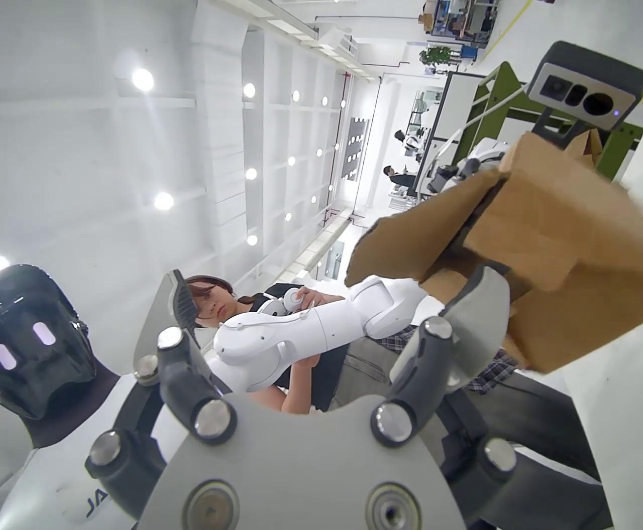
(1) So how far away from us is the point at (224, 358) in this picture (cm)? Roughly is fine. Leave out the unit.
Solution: 40
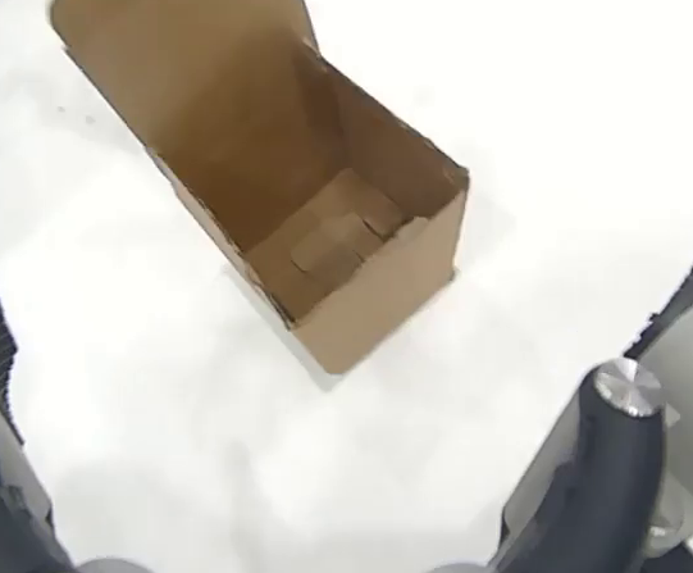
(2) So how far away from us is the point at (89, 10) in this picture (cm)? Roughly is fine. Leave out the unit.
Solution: 17
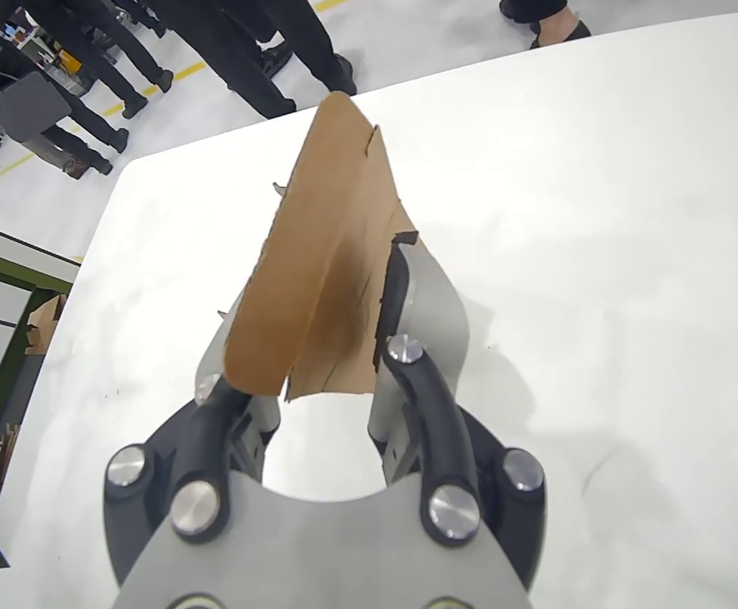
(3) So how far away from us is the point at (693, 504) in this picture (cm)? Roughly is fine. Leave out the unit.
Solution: 16
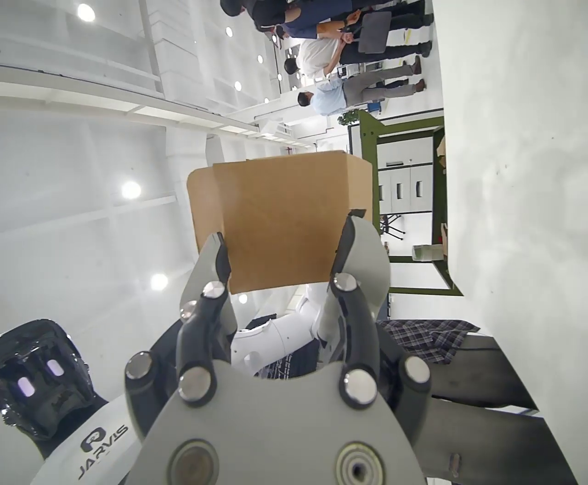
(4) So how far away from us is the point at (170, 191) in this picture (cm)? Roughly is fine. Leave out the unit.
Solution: 426
